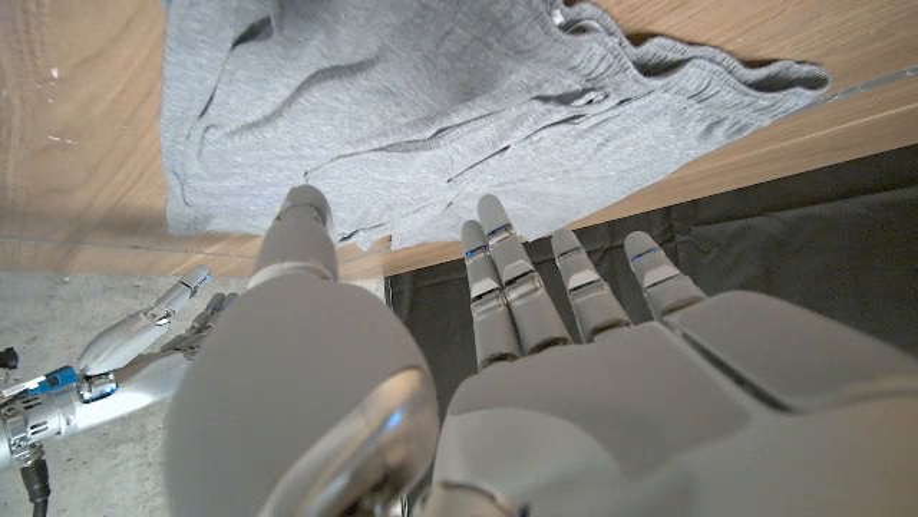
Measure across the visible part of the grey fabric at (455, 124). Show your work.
True size ≈ 48.5 cm
Opposite edges: (161, 124), (766, 124)
Size in the image = 766 - 161 = 605 px
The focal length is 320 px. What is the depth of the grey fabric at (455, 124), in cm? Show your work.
Depth = focal length · true size / size in the image = 320 · 48.5 / 605 = 25.7 cm
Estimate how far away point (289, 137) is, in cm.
25.9
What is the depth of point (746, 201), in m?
0.522
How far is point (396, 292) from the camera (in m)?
1.009
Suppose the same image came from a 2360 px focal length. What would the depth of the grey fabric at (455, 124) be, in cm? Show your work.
Depth = focal length · true size / size in the image = 2360 · 48.5 / 605 = 189.2 cm
